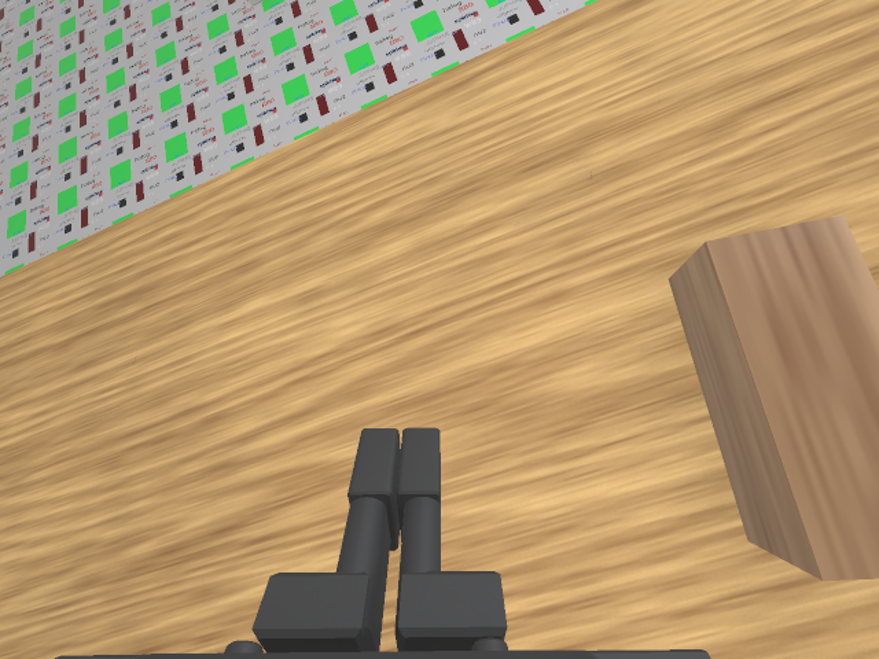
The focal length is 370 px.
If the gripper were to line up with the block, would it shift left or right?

Right

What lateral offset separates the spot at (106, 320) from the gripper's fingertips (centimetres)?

Left 17.3 cm

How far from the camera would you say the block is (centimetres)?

Approx. 10.1 cm

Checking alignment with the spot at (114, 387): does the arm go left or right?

Left

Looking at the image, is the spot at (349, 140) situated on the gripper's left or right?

Left

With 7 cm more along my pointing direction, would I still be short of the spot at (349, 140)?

Yes

